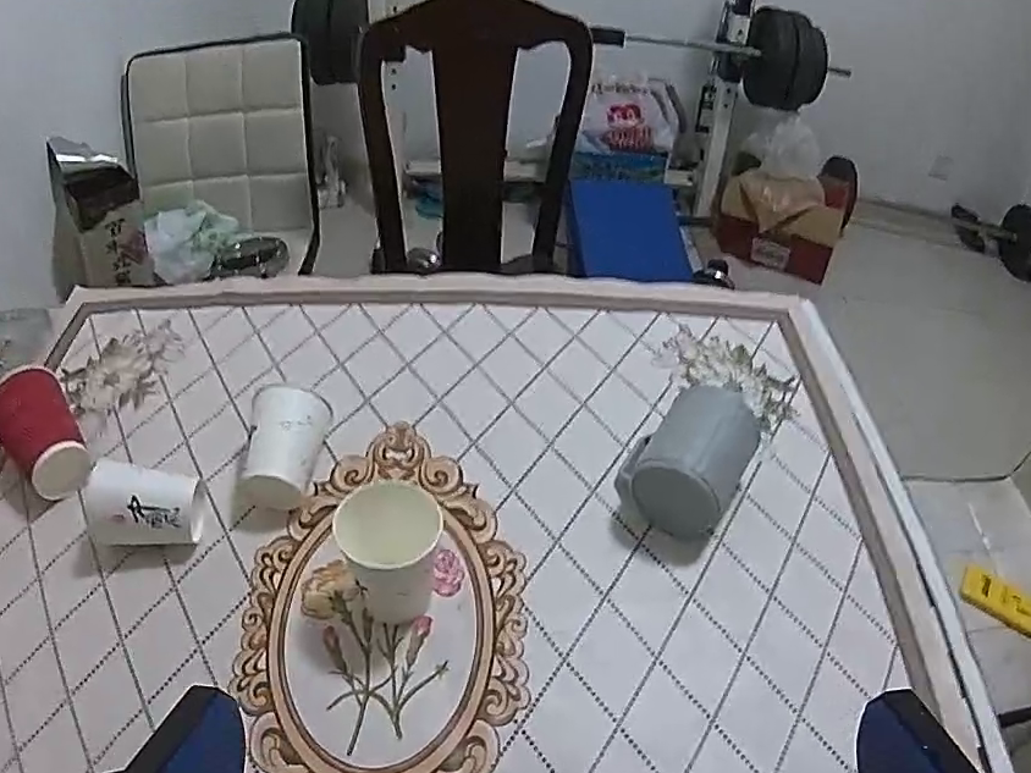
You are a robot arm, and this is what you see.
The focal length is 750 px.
- If you numbered the red paper cup near (28, 414) and the grey mug from right to left, which would get number 1: the grey mug or the red paper cup near (28, 414)?
= the grey mug
- Going straight to the grey mug from the white paper cup near (387, 529), does the wrist move toward the image's right or left side?
= right
- In image terms, which way, right or left, should the gripper shift to go from the white paper cup near (387, 529) over to the red paper cup near (28, 414)?
= left
